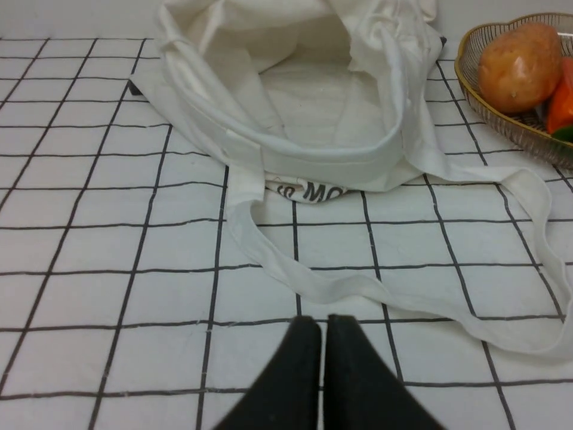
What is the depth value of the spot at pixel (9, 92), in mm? about 476 millimeters
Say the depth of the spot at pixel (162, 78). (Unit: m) about 0.464 meters
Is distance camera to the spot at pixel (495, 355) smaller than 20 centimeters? no
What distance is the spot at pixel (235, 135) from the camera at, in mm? about 349 millimeters
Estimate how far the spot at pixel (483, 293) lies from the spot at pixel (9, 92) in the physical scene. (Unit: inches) about 16.4 inches
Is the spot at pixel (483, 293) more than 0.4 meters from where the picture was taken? no
